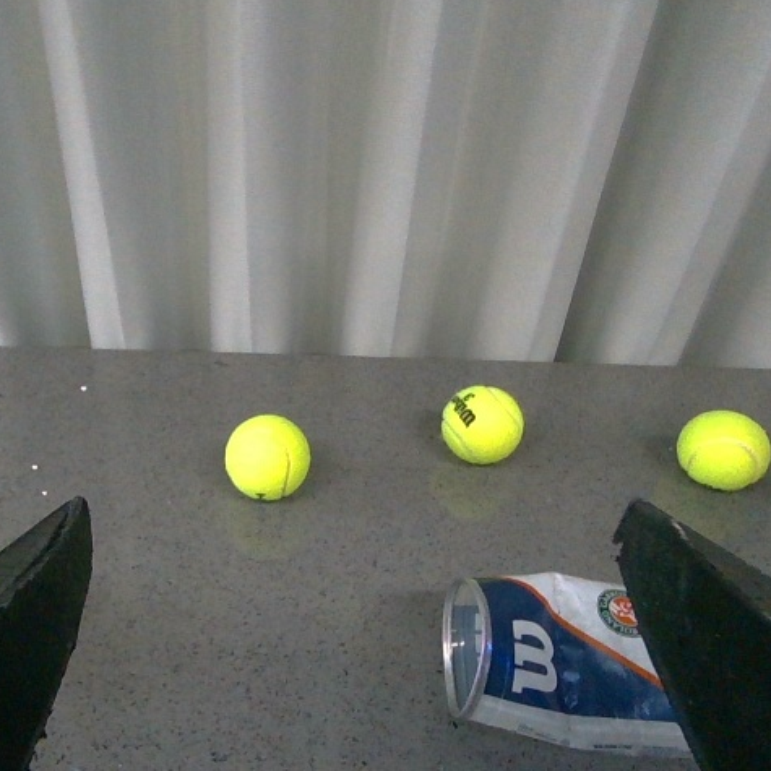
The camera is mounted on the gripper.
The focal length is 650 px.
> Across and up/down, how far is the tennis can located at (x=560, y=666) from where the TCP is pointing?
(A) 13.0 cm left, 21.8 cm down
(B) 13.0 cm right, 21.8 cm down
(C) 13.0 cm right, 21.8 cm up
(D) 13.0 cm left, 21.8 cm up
B
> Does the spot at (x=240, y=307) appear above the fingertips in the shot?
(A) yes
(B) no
A
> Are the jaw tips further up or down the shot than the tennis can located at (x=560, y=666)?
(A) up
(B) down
A
